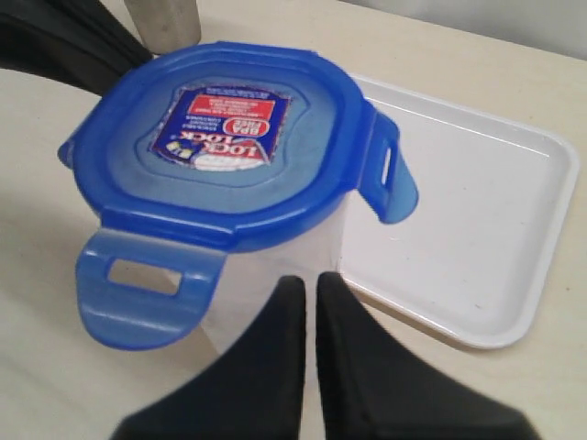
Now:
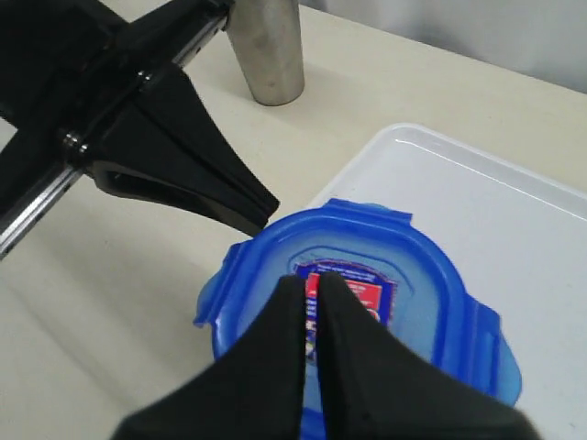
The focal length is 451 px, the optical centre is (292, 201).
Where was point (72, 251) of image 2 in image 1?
out of view
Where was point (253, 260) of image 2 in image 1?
[133, 87]
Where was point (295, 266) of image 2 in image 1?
[181, 91]
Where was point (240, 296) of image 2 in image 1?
[118, 115]
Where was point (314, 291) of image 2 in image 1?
[201, 109]
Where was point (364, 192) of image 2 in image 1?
hidden
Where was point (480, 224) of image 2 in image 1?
hidden
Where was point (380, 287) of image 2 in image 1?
[273, 102]
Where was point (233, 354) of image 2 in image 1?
on the gripper
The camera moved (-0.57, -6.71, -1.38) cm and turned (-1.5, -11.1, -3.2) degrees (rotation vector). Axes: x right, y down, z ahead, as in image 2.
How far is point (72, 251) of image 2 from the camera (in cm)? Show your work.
Same point in image 1: out of view, so can't triangulate
Depth by eye ≈ 42.5 cm
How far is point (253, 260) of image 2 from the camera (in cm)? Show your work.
Same point in image 1: (133, 87)
Lens distortion: small
With the camera's turn undone = (133, 87) rotated by (1.5, 11.1, 3.2) degrees = (232, 74)
Shift in y = 74 - 260 = -186 px
Pixels from centre = 74 - 201 = -127 px
Depth = (focal length * move down - pixels from centre * move ahead) / shift = (451 * (-6.71) - (-127) * (-1.38)) / (-186) = (-3026.21 - 175.26) / (-186) = -3201.47 / (-186) = 17.2 cm
